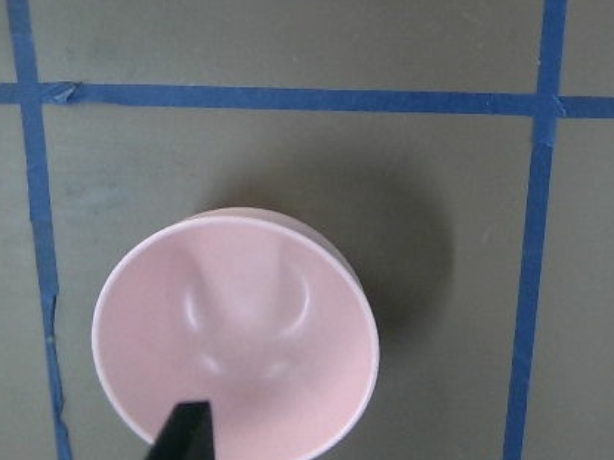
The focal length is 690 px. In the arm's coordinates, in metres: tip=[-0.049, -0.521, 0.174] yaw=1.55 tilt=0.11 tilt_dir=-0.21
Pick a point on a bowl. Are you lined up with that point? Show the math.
Bowl: at (237, 311)
Where the gripper would land: (402, 216)
Offset right in the picture: about -0.081 m
Offset up in the picture: about -0.048 m
Picture right, in the arm's axes = (cos(yaw), sin(yaw)) = (cos(1.55), sin(1.55)) = (0.021, 1.000)
Picture up, in the arm's axes = (-sin(yaw), cos(yaw)) = (-1.000, 0.021)
Move = offset right * picture right + offset up * picture up = -0.081 * (0.021, 1.000) + (-0.048) * (-1.000, 0.021) = (0.046, -0.082) m
New position = tip + move = (-0.049, -0.521) + (0.046, -0.082) = (-0.003, -0.603) m
Length of the move = sqrt(0.046^2 + (-0.082)^2) = 0.094 m
Lined up (within 0.02 m)? 0.094 >= 0.02, so no
